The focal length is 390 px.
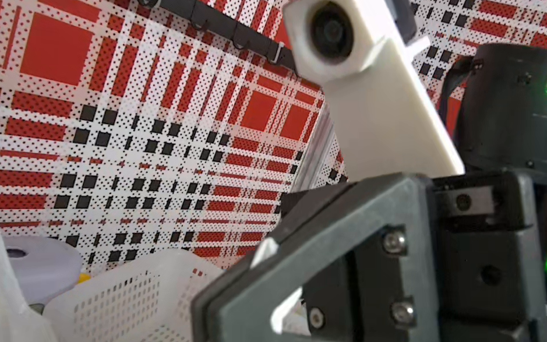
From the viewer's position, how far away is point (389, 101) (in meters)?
0.15

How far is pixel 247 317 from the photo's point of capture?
92 mm

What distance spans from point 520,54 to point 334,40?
0.10m

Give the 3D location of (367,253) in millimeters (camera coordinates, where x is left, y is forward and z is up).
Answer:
(-32, 131, -26)

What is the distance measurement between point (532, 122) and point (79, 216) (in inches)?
25.12

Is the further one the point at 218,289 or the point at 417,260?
the point at 417,260

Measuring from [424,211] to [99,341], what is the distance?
0.53 meters

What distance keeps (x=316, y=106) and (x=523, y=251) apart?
80.0 centimetres

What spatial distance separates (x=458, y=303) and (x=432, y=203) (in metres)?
0.03

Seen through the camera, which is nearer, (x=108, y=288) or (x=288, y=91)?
(x=108, y=288)

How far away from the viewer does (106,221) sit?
2.240ft

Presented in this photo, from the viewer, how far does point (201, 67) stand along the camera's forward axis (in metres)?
0.67

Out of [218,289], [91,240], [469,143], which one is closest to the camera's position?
[218,289]

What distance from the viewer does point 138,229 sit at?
731mm

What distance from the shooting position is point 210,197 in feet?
2.67

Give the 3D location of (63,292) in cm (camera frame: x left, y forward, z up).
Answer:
(26.1, 51.5, -14.4)

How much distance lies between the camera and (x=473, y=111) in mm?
201

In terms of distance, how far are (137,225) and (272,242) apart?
2.193 feet

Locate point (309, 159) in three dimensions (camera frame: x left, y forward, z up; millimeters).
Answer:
(-92, 947, 25)

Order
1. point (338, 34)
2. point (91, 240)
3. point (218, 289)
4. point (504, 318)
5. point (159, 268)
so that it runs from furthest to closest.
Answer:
1. point (91, 240)
2. point (159, 268)
3. point (338, 34)
4. point (504, 318)
5. point (218, 289)

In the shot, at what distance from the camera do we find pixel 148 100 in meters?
0.63

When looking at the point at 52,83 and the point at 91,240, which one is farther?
the point at 91,240

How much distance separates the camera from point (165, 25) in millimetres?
594
